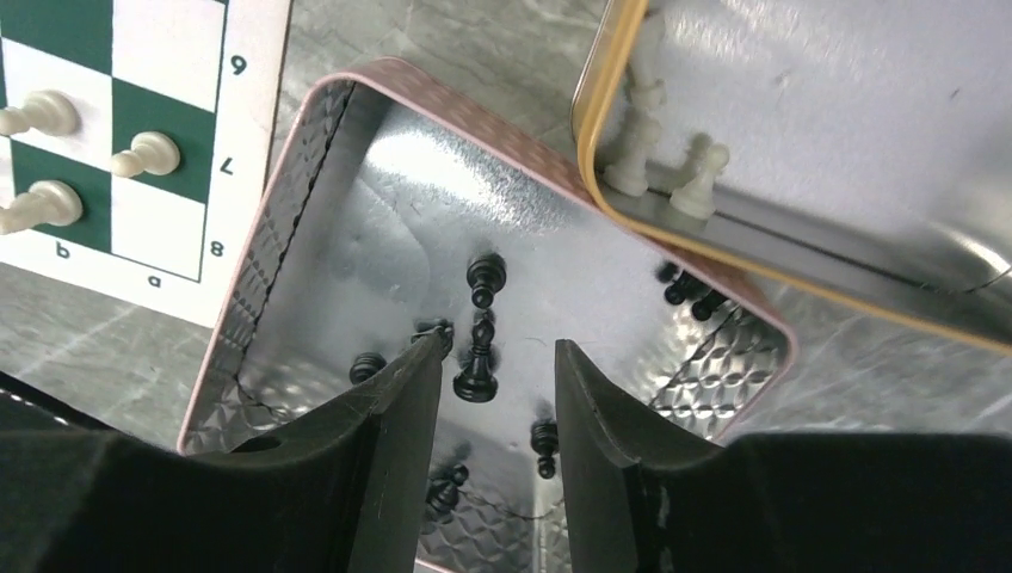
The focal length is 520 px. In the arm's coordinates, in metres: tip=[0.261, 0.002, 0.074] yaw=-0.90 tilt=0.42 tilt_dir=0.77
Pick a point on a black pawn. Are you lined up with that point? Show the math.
Black pawn: at (486, 271)
Spot straight below the gripper: (509, 259)
Gap right in the picture ≈ -0.009 m
Gap up in the picture ≈ -0.003 m
Picture right, in the arm's axes = (cos(yaw), sin(yaw)) = (cos(-0.90), sin(-0.90)) = (0.622, -0.783)
Picture up, in the arm's axes = (-sin(yaw), cos(yaw)) = (0.783, 0.622)
Move = gap right * picture right + gap up * picture up = -0.009 * (0.622, -0.783) + (-0.003) * (0.783, 0.622) = (-0.008, 0.005) m
Goal = tip + move = (0.261, 0.002) + (-0.008, 0.005) = (0.253, 0.007) m
Length of the move = sqrt((-0.008)^2 + 0.005^2) = 0.009 m
Lined up (within 0.02 m)? 0.009 < 0.02, so yes
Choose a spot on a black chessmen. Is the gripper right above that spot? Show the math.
Black chessmen: at (545, 438)
Spot straight below the gripper: (509, 259)
Gap right in the picture ≈ 0.017 m
Gap up in the picture ≈ -0.090 m
Picture right, in the arm's axes = (cos(yaw), sin(yaw)) = (cos(-0.90), sin(-0.90)) = (0.622, -0.783)
Picture up, in the arm's axes = (-sin(yaw), cos(yaw)) = (0.783, 0.622)
Move = gap right * picture right + gap up * picture up = 0.017 * (0.622, -0.783) + (-0.090) * (0.783, 0.622) = (-0.060, -0.069) m
Goal = tip + move = (0.261, 0.002) + (-0.060, -0.069) = (0.201, -0.067) m
Length of the move = sqrt((-0.060)^2 + (-0.069)^2) = 0.091 m
Lined up (within 0.02 m)? 0.091 >= 0.02, so no
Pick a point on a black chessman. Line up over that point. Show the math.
Black chessman: at (708, 309)
Spot straight below the gripper: (509, 259)
Gap right in the picture ≈ 0.077 m
Gap up in the picture ≈ -0.015 m
Picture right, in the arm's axes = (cos(yaw), sin(yaw)) = (cos(-0.90), sin(-0.90)) = (0.622, -0.783)
Picture up, in the arm's axes = (-sin(yaw), cos(yaw)) = (0.783, 0.622)
Move = gap right * picture right + gap up * picture up = 0.077 * (0.622, -0.783) + (-0.015) * (0.783, 0.622) = (0.036, -0.070) m
Goal = tip + move = (0.261, 0.002) + (0.036, -0.070) = (0.297, -0.068) m
Length of the move = sqrt(0.036^2 + (-0.070)^2) = 0.079 m
Lined up already (within 0.02 m)? 0.079 >= 0.02, so no
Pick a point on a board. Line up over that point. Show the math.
Board: at (162, 66)
Spot straight below the gripper: (509, 259)
Gap right in the picture ≈ -0.121 m
Gap up in the picture ≈ 0.072 m
Picture right, in the arm's axes = (cos(yaw), sin(yaw)) = (cos(-0.90), sin(-0.90)) = (0.622, -0.783)
Picture up, in the arm's axes = (-sin(yaw), cos(yaw)) = (0.783, 0.622)
Move = gap right * picture right + gap up * picture up = -0.121 * (0.622, -0.783) + 0.072 * (0.783, 0.622) = (-0.019, 0.140) m
Goal = tip + move = (0.261, 0.002) + (-0.019, 0.140) = (0.242, 0.142) m
Length of the move = sqrt((-0.019)^2 + 0.140^2) = 0.141 m
Lined up already (within 0.02 m)? 0.141 >= 0.02, so no
